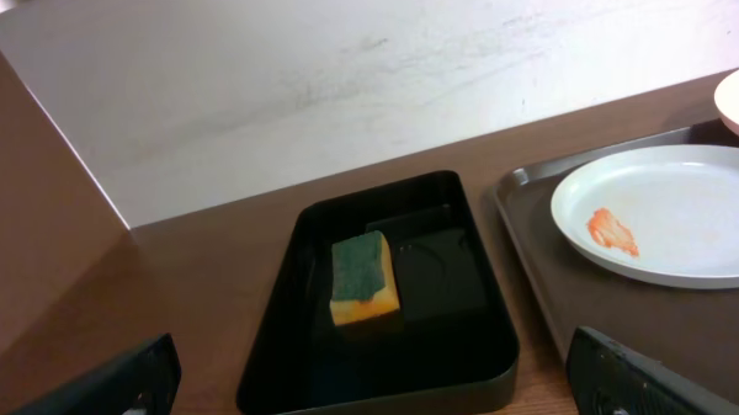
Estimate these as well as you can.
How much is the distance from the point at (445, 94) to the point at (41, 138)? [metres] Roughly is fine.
0.61

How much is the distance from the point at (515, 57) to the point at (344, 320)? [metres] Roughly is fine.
0.43

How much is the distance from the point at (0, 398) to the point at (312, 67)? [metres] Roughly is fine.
0.52

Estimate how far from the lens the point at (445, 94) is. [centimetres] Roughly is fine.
57

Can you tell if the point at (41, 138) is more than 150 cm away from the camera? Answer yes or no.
No

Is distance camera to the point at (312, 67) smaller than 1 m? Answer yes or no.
Yes

